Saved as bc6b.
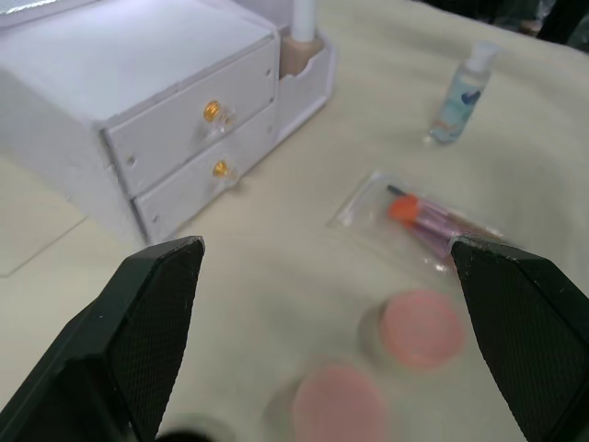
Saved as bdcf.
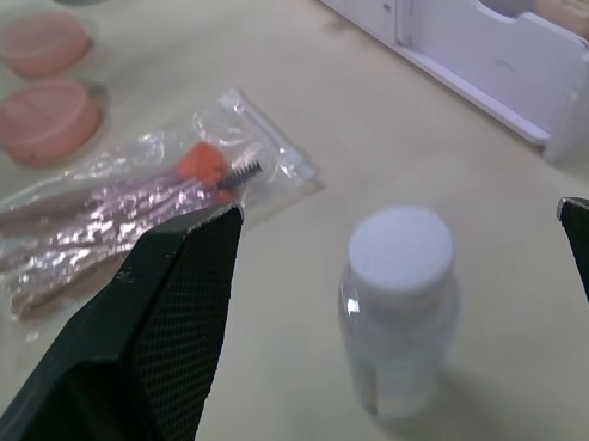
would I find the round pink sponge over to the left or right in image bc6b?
right
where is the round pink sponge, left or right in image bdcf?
left
